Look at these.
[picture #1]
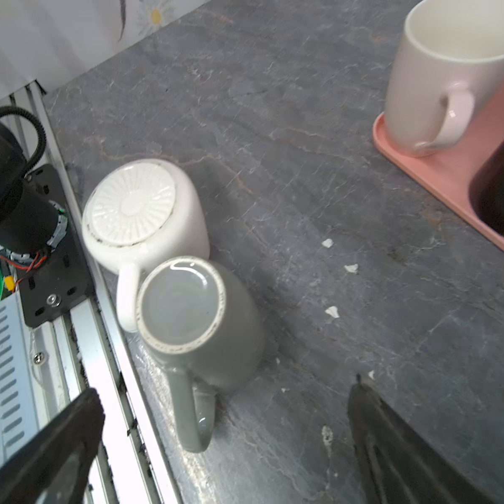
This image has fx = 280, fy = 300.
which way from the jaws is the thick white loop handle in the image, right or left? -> Left
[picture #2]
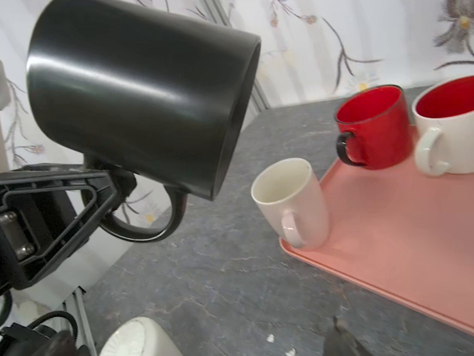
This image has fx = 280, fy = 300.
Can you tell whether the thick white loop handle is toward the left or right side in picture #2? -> Right
